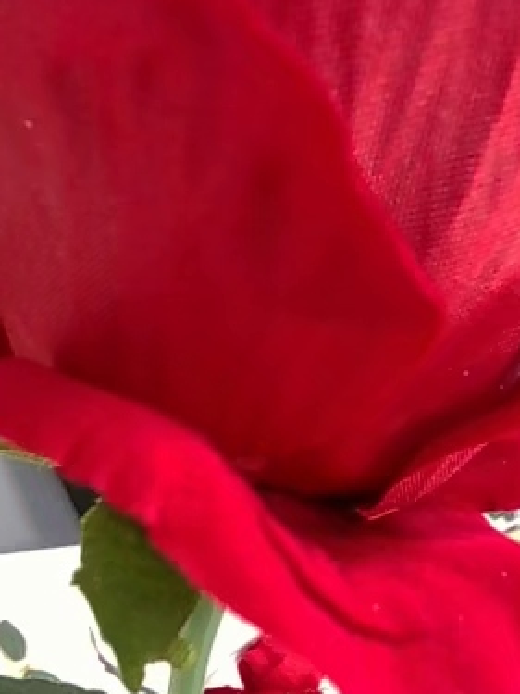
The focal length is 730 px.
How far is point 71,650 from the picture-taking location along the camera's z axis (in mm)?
627

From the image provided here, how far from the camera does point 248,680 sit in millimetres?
632

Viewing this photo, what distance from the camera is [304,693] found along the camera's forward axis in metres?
0.63

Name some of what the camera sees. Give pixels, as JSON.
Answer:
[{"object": "rose", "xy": [282, 219]}]

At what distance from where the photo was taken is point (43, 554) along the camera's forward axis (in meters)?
0.70
